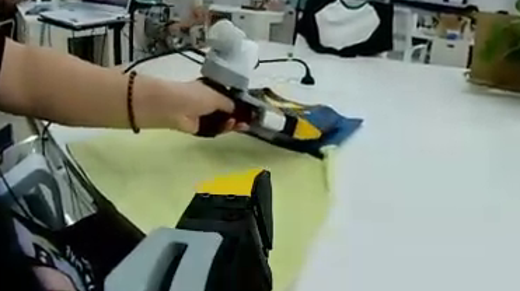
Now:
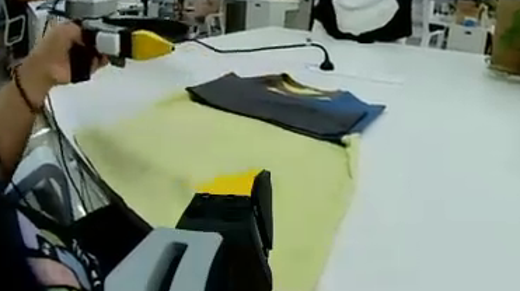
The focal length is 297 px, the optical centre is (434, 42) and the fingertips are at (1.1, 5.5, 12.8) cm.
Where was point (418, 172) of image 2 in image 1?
[393, 183]
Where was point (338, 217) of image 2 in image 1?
[315, 225]
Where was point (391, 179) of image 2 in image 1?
[367, 189]
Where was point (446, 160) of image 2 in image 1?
[421, 171]
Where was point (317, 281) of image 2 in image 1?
[295, 283]
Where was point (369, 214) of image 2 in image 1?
[344, 222]
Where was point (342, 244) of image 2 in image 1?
[320, 249]
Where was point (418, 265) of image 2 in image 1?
[391, 269]
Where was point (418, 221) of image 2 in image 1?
[392, 229]
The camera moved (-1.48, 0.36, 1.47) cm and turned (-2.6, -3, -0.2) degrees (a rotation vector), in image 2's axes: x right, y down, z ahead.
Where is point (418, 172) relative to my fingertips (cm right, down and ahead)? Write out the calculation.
Same point in image 1: (393, 183)
Lens distortion: too large to triangulate
Estimated depth ≈ 32.7 cm
Right of the camera ≈ -2.0 cm
Down from the camera ≈ 15.4 cm
From the fingertips = (right, down, depth) - fingertips = (-2.0, 15.4, 32.7) - (1.1, 5.5, 12.8) = (-3.1, 9.9, 19.9) cm
If I closed now, would that point be between the fingertips? no
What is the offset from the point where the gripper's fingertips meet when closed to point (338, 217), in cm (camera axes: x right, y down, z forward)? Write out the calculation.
Same point in image 1: (315, 225)
Lens distortion: too large to triangulate
Estimated depth ≈ 22.4 cm
Right of the camera ≈ -8.7 cm
Down from the camera ≈ 15.9 cm
From the fingertips = (right, down, depth) - fingertips = (-8.7, 15.9, 22.4) - (1.1, 5.5, 12.8) = (-9.8, 10.4, 9.6) cm
If I closed now, would that point be between the fingertips? no
